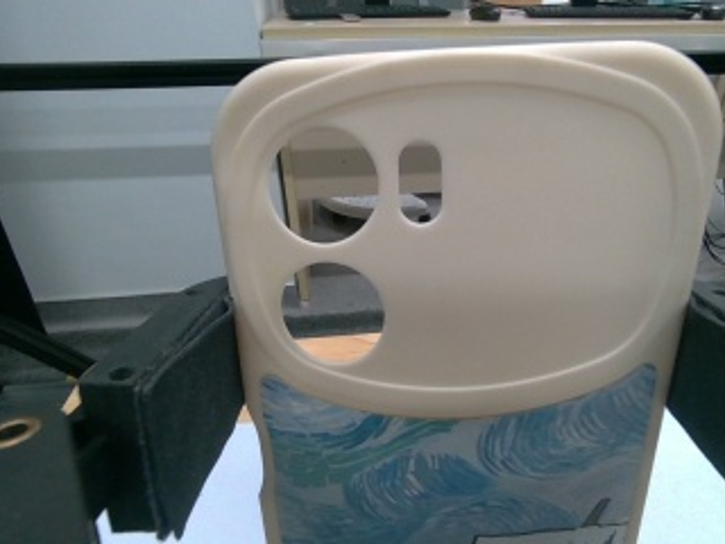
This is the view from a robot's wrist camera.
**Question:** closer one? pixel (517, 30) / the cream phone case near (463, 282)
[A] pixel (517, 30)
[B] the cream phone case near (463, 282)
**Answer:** B

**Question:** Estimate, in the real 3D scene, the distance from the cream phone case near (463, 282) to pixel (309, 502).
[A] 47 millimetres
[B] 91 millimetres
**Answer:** A

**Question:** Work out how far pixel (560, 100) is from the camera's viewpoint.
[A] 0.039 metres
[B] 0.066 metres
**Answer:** B

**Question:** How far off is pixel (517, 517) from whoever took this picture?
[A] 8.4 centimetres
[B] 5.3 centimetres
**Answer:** A

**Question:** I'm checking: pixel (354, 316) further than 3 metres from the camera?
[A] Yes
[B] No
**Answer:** B

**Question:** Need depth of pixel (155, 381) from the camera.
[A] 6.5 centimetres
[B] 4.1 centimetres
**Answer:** A

